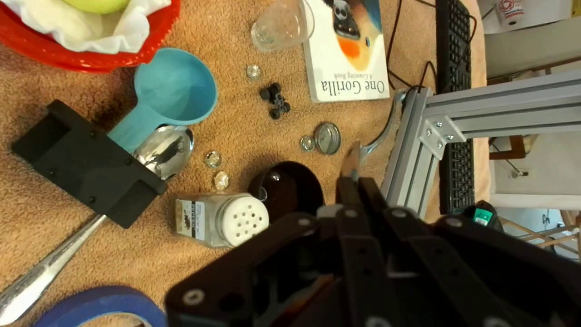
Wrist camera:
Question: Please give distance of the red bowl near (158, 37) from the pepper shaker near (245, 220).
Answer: 16.3 cm.

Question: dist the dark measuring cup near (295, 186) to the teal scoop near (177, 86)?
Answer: 17.8 cm.

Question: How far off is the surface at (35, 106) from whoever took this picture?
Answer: 25.4 cm.

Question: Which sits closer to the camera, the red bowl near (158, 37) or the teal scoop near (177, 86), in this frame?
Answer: The red bowl.

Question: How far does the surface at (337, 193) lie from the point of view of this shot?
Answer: 15.7 cm.

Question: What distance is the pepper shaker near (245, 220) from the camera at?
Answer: 25.2 cm.

